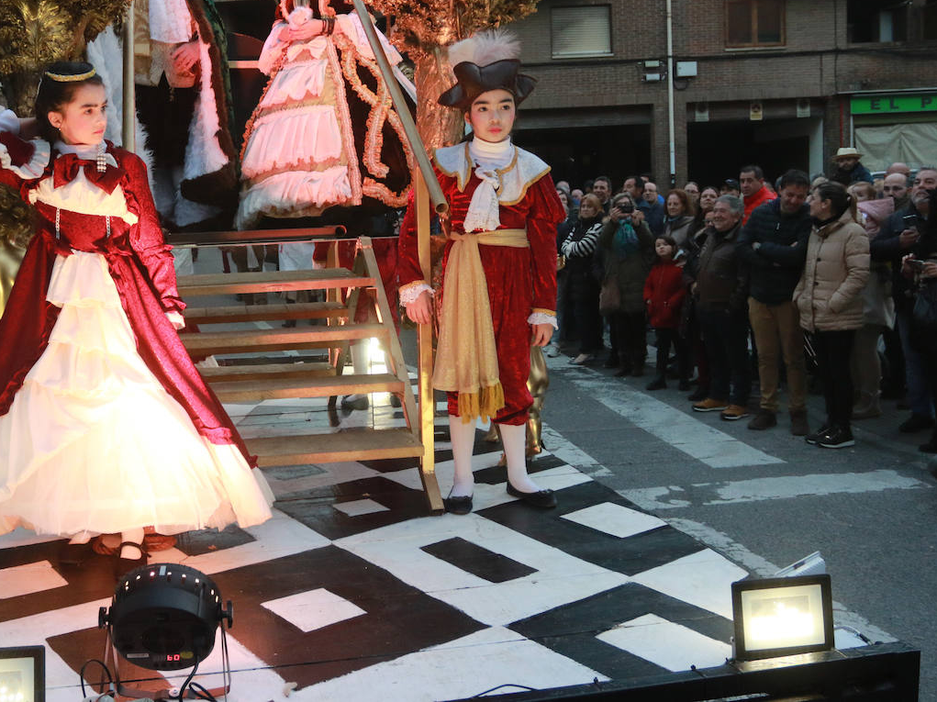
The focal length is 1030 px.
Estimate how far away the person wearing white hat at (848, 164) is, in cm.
791.4
